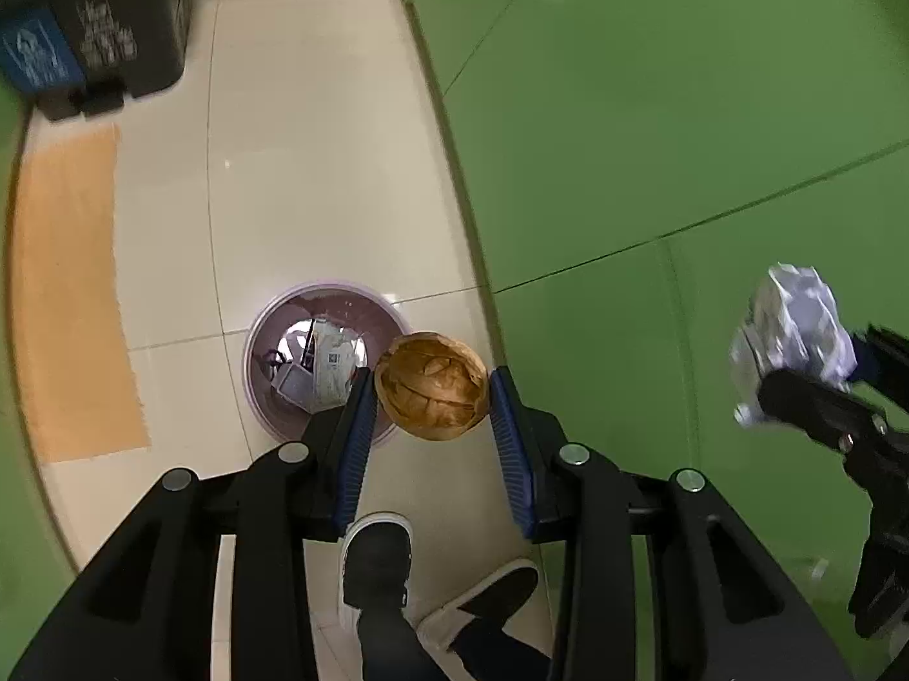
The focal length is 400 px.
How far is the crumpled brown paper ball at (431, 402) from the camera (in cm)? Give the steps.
Actual span ~ 3.4 cm
Endpoints: (431, 332), (431, 441)
Span in pixels = 441 - 332 = 109 px
Depth = focal length * actual span / span in pixels = 400 * 3.4 / 109 = 12.5 cm
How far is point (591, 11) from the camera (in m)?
0.342
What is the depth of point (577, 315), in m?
0.487
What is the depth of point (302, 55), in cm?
70.9
